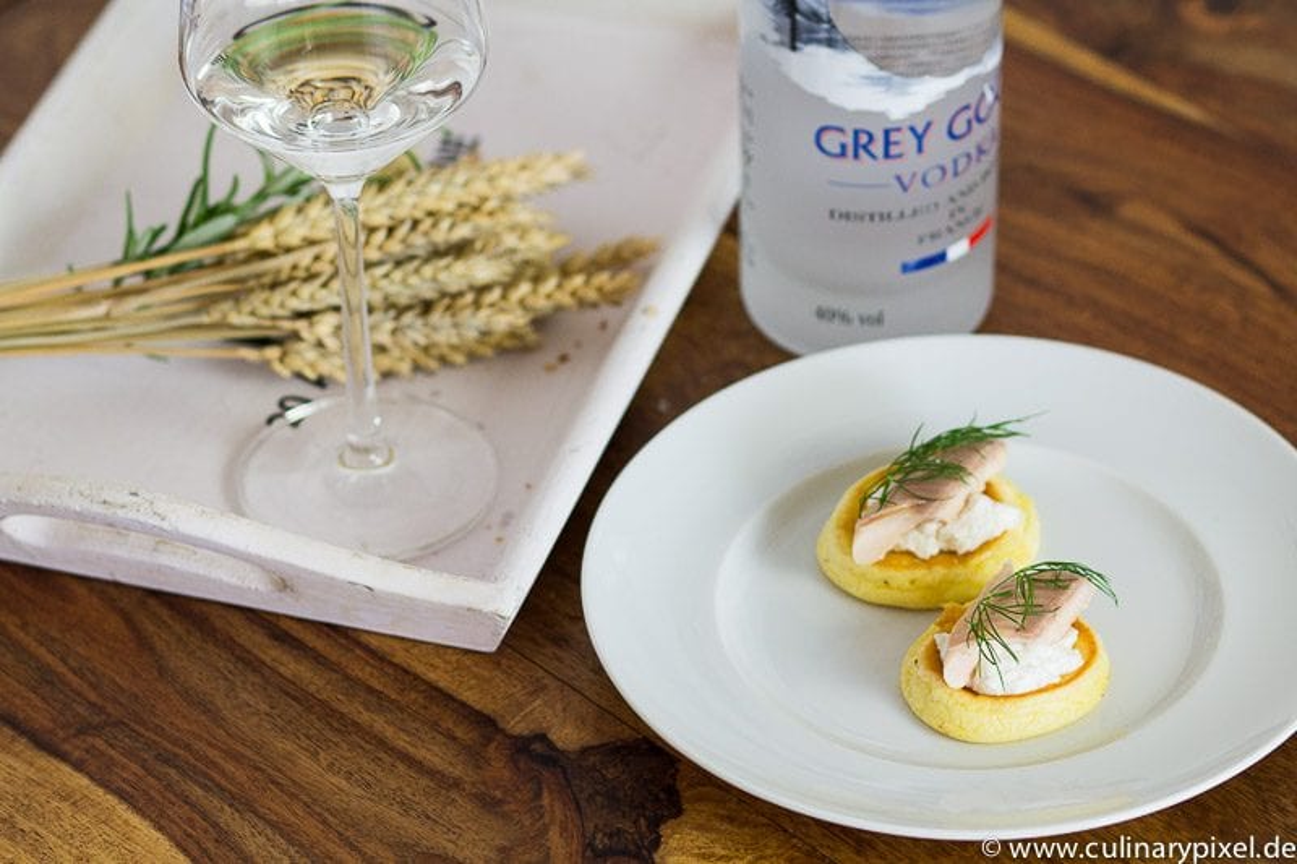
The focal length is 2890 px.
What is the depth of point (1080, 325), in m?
0.920
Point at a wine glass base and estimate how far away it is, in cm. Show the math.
Pixel: (368, 496)
Edge pixels: (235, 477), (495, 480)
Size in the image = √((495 - 235)² + (480 - 477)²) = 260 px
True size ≈ 7.8 cm
Depth = focal length × true size / size in the image = 2890 × 7.8 / 260 = 86.7 cm
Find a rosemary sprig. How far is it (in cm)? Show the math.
Pixel: (218, 211)
Edge pixels: (122, 248), (300, 172)
Size in the image = √((300 - 122)² + (248 - 172)²) = 194 px
True size ≈ 6.1 cm
Depth = focal length × true size / size in the image = 2890 × 6.1 / 194 = 90.9 cm
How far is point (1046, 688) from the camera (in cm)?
76.1
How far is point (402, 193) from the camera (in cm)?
88.5
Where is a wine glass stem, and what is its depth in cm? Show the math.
Pixel: (357, 337)
Edge pixels: (344, 185), (367, 467)
Size in the image = √((367 - 344)² + (467 - 185)²) = 283 px
True size ≈ 8.3 cm
Depth = focal length × true size / size in the image = 2890 × 8.3 / 283 = 84.8 cm
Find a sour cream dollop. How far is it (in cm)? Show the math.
Pixel: (1025, 665)
Edge pixels: (942, 660), (1083, 658)
Size in the image = √((1083 - 942)² + (660 - 658)²) = 141 px
True size ≈ 3.7 cm
Depth = focal length × true size / size in the image = 2890 × 3.7 / 141 = 75.8 cm
